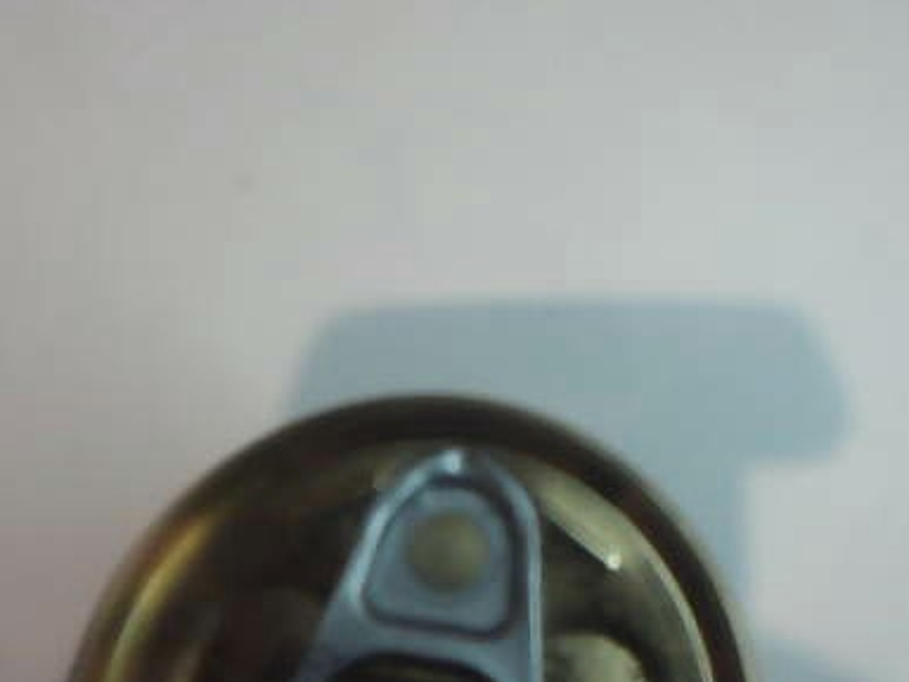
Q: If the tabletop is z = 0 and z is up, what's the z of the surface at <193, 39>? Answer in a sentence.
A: Relative to the tabletop, the height of the surface at <193, 39> is 0.0 centimetres.
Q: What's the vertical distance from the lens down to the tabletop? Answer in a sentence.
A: The lens's height over the tabletop is 16.1 centimetres.
